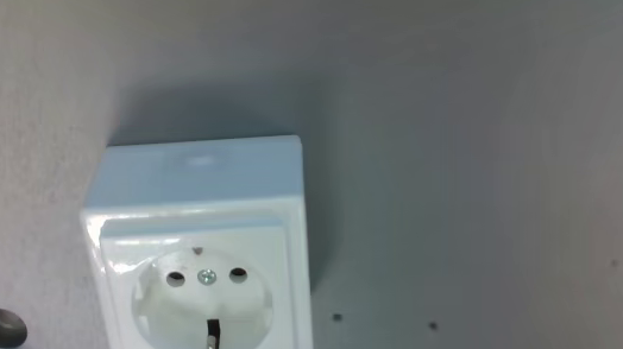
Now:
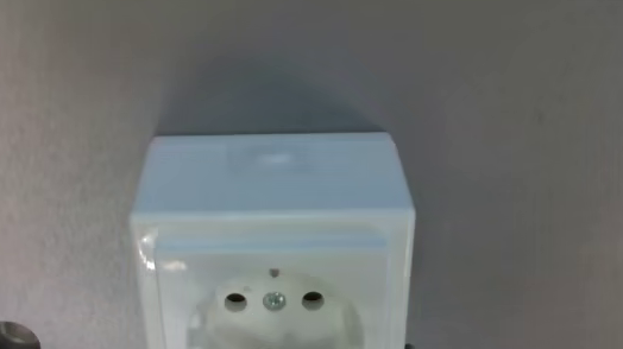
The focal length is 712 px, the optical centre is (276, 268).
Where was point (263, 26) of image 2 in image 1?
[188, 54]
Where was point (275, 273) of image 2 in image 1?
[198, 251]
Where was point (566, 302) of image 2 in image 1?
[466, 271]
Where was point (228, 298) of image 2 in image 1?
[170, 276]
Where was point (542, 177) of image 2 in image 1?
[431, 167]
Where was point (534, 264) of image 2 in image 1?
[434, 240]
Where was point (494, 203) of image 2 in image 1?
[394, 190]
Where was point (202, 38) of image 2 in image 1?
[139, 66]
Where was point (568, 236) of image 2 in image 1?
[460, 216]
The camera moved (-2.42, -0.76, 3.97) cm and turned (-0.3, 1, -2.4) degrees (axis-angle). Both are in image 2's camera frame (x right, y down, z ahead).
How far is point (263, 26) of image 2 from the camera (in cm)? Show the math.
Same point in image 1: (188, 54)
Lens distortion: small
Corrected for the turn = (188, 54) rotated by (0.3, -1, 2.4) degrees = (184, 46)
Shift in x = 184 - 263 = -79 px
Pixels from centre = 184 - 276 = -92 px
Depth = (focal length · move right - pixels from centre · move ahead) / shift = (712 · (-2.42) - (-92) · 3.97) / (-79) = (-1723.04 - (-365.24)) / (-79) = -1357.8 / (-79) = 17.2 cm
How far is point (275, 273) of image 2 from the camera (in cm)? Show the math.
Same point in image 1: (198, 251)
Lens distortion: small
Corrected for the turn = (198, 251) rotated by (0.3, -1, 2.4) degrees = (186, 244)
Shift in x = 186 - 275 = -89 px
Pixels from centre = 186 - 276 = -90 px
Depth = (focal length · move right - pixels from centre · move ahead) / shift = (712 · (-2.42) - (-90) · 3.97) / (-89) = (-1723.04 - (-357.3)) / (-89) = -1365.74 / (-89) = 15.3 cm
